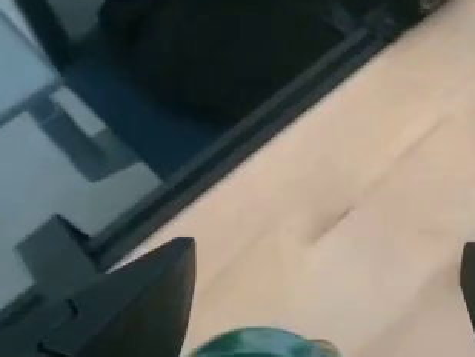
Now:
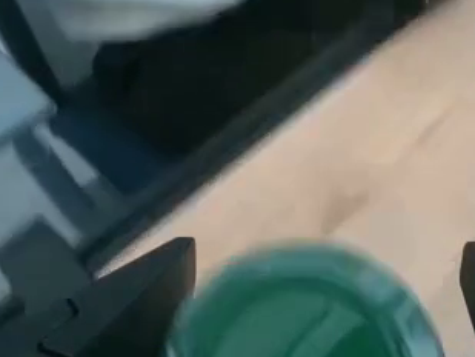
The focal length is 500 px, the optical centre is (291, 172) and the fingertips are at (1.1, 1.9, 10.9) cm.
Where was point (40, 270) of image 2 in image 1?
[59, 265]
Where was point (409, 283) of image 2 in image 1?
[384, 294]
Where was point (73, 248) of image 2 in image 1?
[88, 244]
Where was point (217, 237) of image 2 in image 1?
[216, 240]
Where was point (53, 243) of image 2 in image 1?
[69, 239]
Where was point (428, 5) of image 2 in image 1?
[426, 12]
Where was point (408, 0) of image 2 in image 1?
[405, 9]
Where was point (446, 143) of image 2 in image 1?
[430, 158]
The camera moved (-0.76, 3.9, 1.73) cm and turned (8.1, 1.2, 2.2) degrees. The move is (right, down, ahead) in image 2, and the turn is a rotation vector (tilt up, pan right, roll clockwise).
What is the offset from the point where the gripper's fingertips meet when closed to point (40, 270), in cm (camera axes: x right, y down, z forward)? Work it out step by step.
In image 1: (59, 265)
Lens distortion: small
Without the rotation = (59, 265) rotated by (-8.1, -1.2, -2.2) degrees = (42, 352)
Shift in y = 352 - 270 = 82 px
Pixels from centre = 352 - 172 = 180 px
Depth = (focal length * move down - pixels from centre * move ahead) / shift = (500 * 3.9 - 180 * 1.73) / 82 = (1950 - 311.4) / 82 = 1638.6 / 82 = 20.0 cm
Right of the camera = (x - centre x) * depth / focal length = (40 - 291) * 20.0 / 500 = -10.0 cm
Down from the camera = (y - centre y) * depth / focal length = (270 - 172) * 20.0 / 500 = 3.9 cm
From the fingertips = (right, down, depth) - fingertips = (-10.0, 3.9, 20.0) - (1.1, 1.9, 10.9) = (-11.1, 2.0, 9.1) cm
Between the fingers? no
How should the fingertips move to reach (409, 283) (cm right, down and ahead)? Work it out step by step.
In image 1: (384, 294)
Lens distortion: small
Without the rotation = (384, 294) rotated by (-8.1, -1.2, -2.2) degrees = (383, 368)
Shift in y = 368 - 283 = 85 px
Pixels from centre = 368 - 172 = 196 px
Depth = (focal length * move down - pixels from centre * move ahead) / shift = (500 * 3.9 - 196 * 1.73) / 85 = (1950 - 339.08) / 85 = 1610.92 / 85 = 19.0 cm
Right of the camera = (x - centre x) * depth / focal length = (409 - 291) * 19.0 / 500 = 4.5 cm
Down from the camera = (y - centre y) * depth / focal length = (283 - 172) * 19.0 / 500 = 4.2 cm
From the fingertips = (right, down, depth) - fingertips = (4.5, 4.2, 19.0) - (1.1, 1.9, 10.9) = (3.4, 2.3, 8.1) cm
Between the fingers? no
